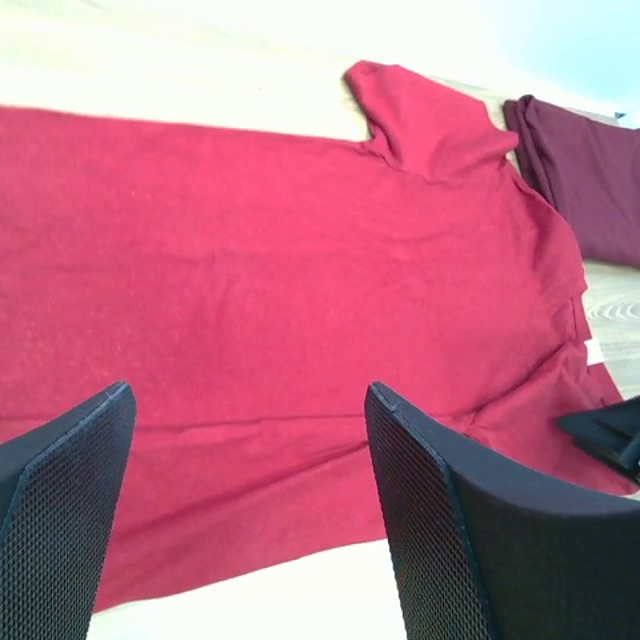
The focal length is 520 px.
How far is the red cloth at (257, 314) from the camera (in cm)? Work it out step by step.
True span ≈ 36.1 cm
Edge pixels: (221, 129), (305, 553)
Apparent span = √((305 − 221)² + (553 − 129)²) = 432 px
Distance = focal length × true span / apparent span = 520 × 36.1 / 432 = 43.5 cm
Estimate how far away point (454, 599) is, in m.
0.080
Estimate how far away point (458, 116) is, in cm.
58.9
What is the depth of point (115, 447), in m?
0.131
